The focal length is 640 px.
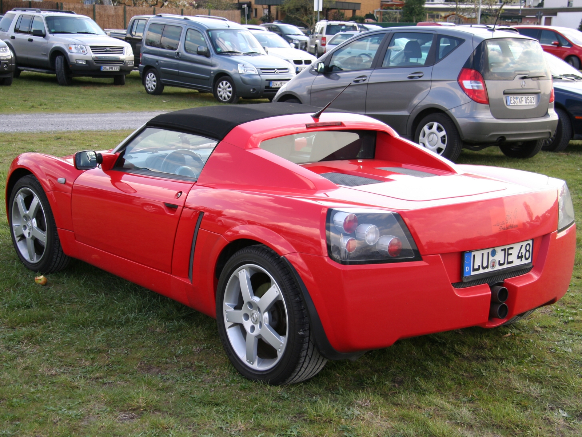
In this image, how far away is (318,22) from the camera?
105 feet

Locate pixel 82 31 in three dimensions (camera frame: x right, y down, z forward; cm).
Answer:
(-622, -555, 1897)

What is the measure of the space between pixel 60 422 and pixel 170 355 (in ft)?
2.54

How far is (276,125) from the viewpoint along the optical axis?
361cm

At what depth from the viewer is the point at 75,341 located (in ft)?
11.7

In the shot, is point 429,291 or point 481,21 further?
point 481,21

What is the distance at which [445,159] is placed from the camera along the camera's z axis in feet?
13.1

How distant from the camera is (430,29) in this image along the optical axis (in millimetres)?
8758

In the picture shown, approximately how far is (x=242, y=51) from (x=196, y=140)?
42.6 feet

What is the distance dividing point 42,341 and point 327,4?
60.3 m

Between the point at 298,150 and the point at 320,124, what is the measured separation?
0.65 ft

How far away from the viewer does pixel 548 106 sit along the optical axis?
8.78 metres

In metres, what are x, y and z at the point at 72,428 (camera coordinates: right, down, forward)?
(-0.92, 0.89, 2.70)

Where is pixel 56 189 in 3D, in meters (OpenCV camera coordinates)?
(-1.61, -0.20, 4.38)

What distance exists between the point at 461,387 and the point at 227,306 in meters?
1.21

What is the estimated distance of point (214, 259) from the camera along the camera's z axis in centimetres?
326

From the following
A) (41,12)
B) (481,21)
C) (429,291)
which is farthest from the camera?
(481,21)

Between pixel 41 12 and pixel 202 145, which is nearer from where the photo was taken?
pixel 202 145

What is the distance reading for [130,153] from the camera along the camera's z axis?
4172mm

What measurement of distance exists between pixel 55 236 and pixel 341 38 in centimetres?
1928

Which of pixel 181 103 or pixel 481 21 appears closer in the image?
pixel 181 103

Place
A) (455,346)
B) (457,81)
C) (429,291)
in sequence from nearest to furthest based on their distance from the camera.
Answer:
1. (429,291)
2. (455,346)
3. (457,81)

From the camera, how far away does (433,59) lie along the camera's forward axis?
8.60 metres
